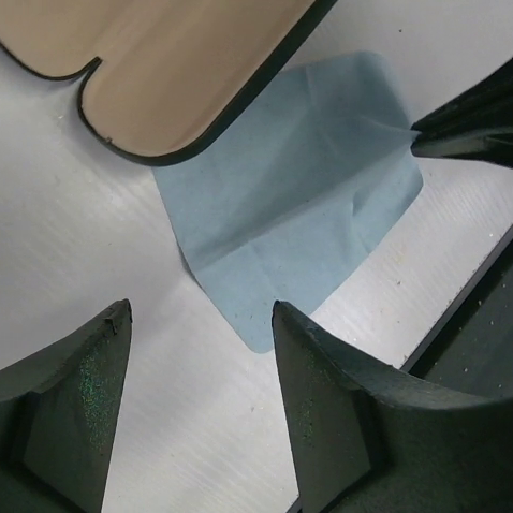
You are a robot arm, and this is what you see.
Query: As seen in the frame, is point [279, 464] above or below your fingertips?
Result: below
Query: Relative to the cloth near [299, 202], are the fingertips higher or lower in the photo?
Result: lower
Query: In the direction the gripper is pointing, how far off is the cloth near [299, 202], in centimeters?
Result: 7.5
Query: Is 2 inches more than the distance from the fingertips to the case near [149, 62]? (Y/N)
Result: N
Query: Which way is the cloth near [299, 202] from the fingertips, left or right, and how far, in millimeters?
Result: right by 48
